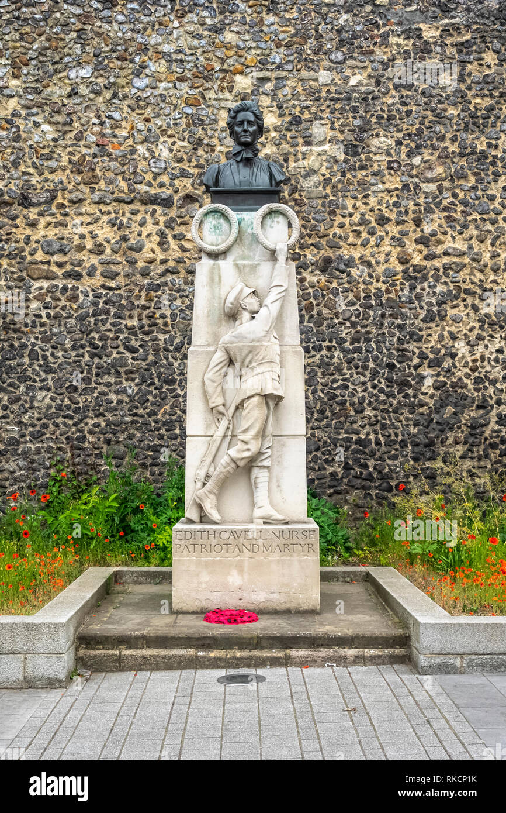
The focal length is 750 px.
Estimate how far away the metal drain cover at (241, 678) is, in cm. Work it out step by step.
Opposite edges: (217, 679), (266, 678)
Real size ≈ 33.3 cm
Size in pixels = √((266 - 217)² + (679 - 678)²) = 49 px
Depth = focal length × real size / size in pixels = 750 × 33.3 / 49 = 509.7 cm
